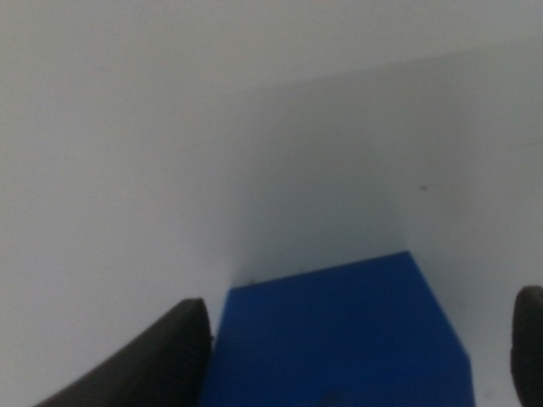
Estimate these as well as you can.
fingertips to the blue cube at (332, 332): 0.8 centimetres
